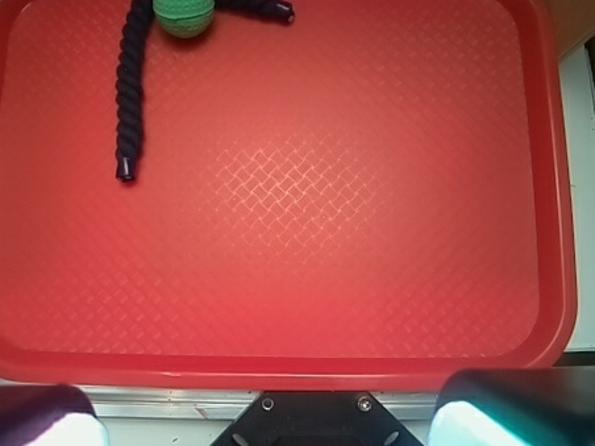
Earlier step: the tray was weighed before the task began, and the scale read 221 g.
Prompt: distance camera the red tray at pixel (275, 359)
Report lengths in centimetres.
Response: Approximately 28.5 cm

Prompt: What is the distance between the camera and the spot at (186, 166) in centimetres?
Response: Approximately 30.6 cm

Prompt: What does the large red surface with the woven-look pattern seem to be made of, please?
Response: Plastic

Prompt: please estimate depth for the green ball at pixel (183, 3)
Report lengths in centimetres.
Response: Approximately 30.6 cm

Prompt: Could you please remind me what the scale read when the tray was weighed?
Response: The scale read 221 g.

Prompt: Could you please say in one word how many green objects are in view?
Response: One

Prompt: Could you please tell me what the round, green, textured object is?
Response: A green ball

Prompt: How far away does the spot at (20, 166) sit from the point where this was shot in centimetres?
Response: Approximately 29.6 cm

